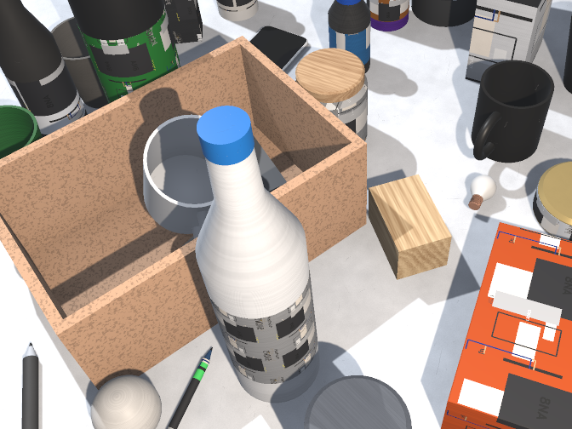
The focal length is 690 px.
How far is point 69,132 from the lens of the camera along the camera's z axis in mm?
652

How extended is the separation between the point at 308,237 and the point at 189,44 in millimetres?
381

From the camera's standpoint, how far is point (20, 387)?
0.629m

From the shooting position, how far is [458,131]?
0.771 m

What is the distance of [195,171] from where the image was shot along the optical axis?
27.44 inches

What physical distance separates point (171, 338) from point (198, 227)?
107 mm

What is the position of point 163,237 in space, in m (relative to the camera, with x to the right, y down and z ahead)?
(-0.125, 0.024, 0.713)

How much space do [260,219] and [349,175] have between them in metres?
0.214

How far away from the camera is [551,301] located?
0.563m

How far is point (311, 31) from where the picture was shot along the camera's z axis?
2.954ft

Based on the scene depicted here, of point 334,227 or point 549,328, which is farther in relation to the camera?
point 334,227

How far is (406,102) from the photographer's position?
0.806 metres

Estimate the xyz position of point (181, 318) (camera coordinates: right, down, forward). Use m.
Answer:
(-0.091, 0.091, 0.608)

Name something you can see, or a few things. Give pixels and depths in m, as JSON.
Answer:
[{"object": "bulb", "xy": [481, 191], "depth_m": 0.690}, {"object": "block", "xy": [408, 226], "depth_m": 0.638}, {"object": "mug", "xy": [507, 121], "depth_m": 0.690}]

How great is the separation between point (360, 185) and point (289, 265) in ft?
0.710

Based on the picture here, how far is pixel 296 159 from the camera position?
74.7cm

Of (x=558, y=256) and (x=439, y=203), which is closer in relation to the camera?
(x=558, y=256)
